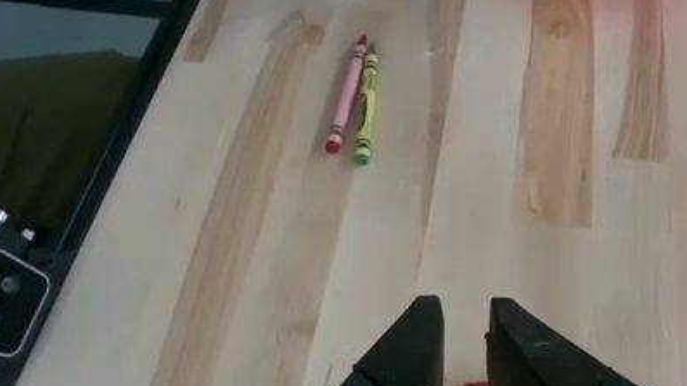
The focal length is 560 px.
1. From the camera, how far is the spot at pixel <400, 206>?
31.0 cm.
2. Say which is nearer to the lens: the spot at pixel <151, 322> or the spot at pixel <208, 118>.
The spot at pixel <151, 322>.
3. quick q: the spot at pixel <147, 97> farther from cam than the spot at pixel <28, 350>? Answer yes or no.
Yes.
4. From where this photo was taken, how far away is the spot at pixel <635, 96>?
32.5 cm.
5. How far is the spot at pixel <321, 324> from where the picture was taken?
28.1 cm.
6. What's the length of the vector from the spot at pixel <321, 324> to the spot at pixel <147, 97>?
19.5 cm.
7. Using depth, how far is the spot at pixel <635, 96> from the spot at pixel <28, 350>?
36.0 cm.
